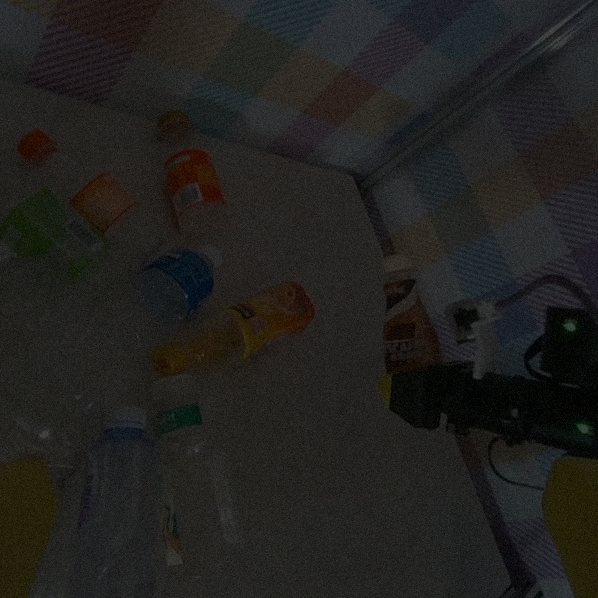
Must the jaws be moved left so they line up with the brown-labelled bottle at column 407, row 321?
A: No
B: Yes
A
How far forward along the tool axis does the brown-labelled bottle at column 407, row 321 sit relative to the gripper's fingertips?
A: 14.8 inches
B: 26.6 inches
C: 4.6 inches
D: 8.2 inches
A
